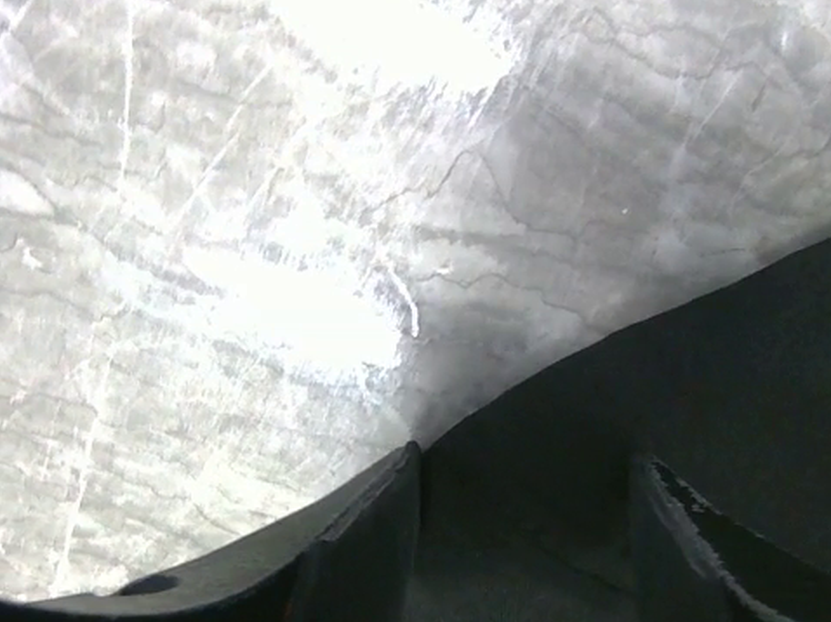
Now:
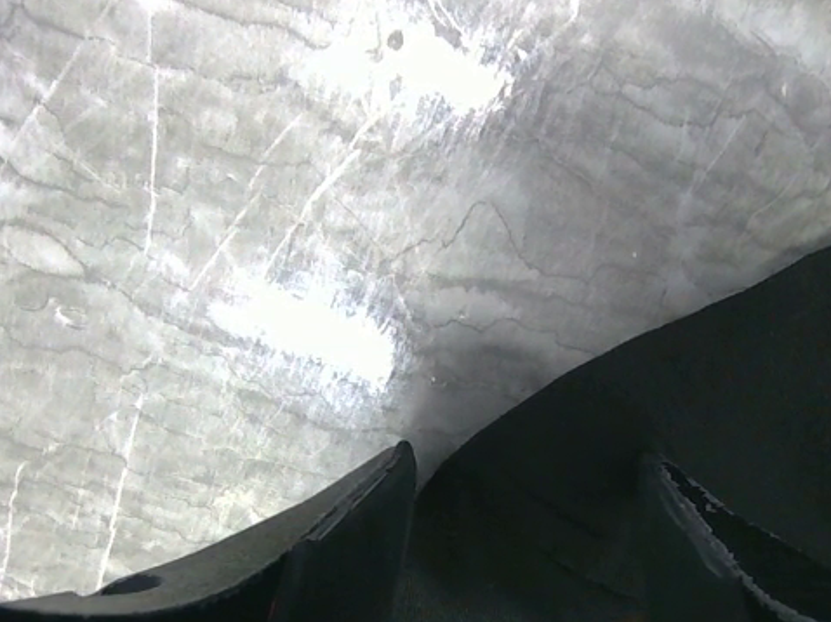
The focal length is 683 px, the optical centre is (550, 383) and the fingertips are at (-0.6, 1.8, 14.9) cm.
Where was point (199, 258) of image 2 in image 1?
[174, 200]
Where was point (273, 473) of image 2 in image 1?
[249, 428]
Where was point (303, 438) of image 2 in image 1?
[280, 392]
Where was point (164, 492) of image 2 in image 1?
[136, 445]
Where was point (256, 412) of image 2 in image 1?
[231, 364]
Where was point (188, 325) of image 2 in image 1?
[162, 272]
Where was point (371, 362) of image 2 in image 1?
[351, 316]
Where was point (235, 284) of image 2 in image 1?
[212, 229]
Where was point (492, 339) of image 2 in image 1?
[477, 295]
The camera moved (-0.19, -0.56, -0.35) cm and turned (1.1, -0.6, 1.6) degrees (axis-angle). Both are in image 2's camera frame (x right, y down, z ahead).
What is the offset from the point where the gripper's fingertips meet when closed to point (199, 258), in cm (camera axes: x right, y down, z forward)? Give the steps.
In image 1: (174, 200)
Lens distortion: small
With the camera's turn undone = (174, 200) rotated by (-1.1, 0.6, -1.6) degrees = (180, 225)
Parallax in y = 225 − 258 = -33 px
Pixels from centre = 225 − 383 = -158 px
Depth = (focal length × move down − pixels from centre × move ahead) ÷ parallax = (683 × (-0.56) − (-158) × (-0.35)) ÷ (-33) = (-382.48 − 55.3) ÷ (-33) = -437.78 ÷ (-33) = 13.3 cm
Right of the camera = (x − centre x) × depth ÷ focal length = (199 − 550) × 13.3 ÷ 683 = -6.8 cm
Down from the camera = (y − centre y) × depth ÷ focal length = (258 − 383) × 13.3 ÷ 683 = -2.4 cm
From the fingertips = (right, down, depth) − fingertips = (-6.8, -2.4, 13.3) − (-0.6, 1.8, 14.9) = (-6.2, -4.2, -1.6) cm
Between the fingers? no
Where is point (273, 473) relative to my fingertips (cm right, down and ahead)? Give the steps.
In image 1: (249, 428)
Lens distortion: small
With the camera's turn undone = (249, 428) rotated by (-1.1, 0.6, -1.6) degrees = (259, 449)
Parallax in y = 449 − 473 = -24 px
Pixels from centre = 449 − 383 = 66 px
Depth = (focal length × move down − pixels from centre × move ahead) ÷ parallax = (683 × (-0.56) − 66 × (-0.35)) ÷ (-24) = (-382.48 − (-23.1)) ÷ (-24) = -359.38 ÷ (-24) = 15.0 cm
Right of the camera = (x − centre x) × depth ÷ focal length = (273 − 550) × 15.0 ÷ 683 = -6.1 cm
Down from the camera = (y − centre y) × depth ÷ focal length = (473 − 383) × 15.0 ÷ 683 = 2.0 cm
From the fingertips = (right, down, depth) − fingertips = (-6.1, 2.0, 15.0) − (-0.6, 1.8, 14.9) = (-5.5, 0.2, 0.1) cm
Between the fingers? no
